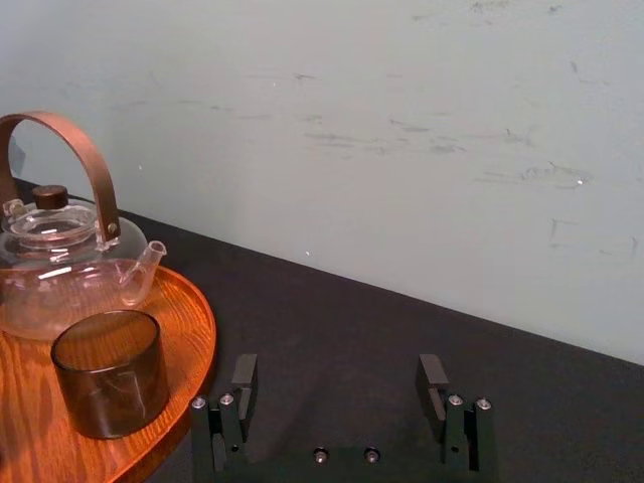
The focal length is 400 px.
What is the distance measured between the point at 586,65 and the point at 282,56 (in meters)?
0.289

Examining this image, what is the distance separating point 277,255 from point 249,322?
155mm

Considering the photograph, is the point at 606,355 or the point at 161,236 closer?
the point at 606,355

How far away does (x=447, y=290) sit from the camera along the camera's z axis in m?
0.437

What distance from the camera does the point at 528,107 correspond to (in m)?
0.342

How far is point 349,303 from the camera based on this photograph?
0.434 m

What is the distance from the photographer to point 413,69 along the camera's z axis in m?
0.375

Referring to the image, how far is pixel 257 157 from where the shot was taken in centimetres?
49.4

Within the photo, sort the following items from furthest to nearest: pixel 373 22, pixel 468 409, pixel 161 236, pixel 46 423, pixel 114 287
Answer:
pixel 161 236 > pixel 373 22 > pixel 114 287 > pixel 46 423 > pixel 468 409

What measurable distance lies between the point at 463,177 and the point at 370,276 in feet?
0.518

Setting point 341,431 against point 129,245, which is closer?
point 341,431

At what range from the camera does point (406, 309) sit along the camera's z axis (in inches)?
16.86

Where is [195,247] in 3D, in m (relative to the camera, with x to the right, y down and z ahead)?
(-0.177, -0.001, 0.544)

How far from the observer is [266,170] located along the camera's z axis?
49.4 centimetres

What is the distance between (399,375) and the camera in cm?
33.6

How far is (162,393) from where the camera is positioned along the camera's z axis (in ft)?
0.927

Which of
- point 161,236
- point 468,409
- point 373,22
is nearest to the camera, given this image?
point 468,409

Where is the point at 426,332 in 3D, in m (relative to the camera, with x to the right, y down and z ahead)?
(0.101, 0.084, 0.392)

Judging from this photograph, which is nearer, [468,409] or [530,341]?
[468,409]

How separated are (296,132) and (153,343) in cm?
28.8

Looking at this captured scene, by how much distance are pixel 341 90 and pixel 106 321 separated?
30.9 cm

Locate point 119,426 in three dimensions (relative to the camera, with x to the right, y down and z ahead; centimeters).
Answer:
(-13.6, 11.8, 26.0)

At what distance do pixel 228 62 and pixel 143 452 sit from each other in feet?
1.353
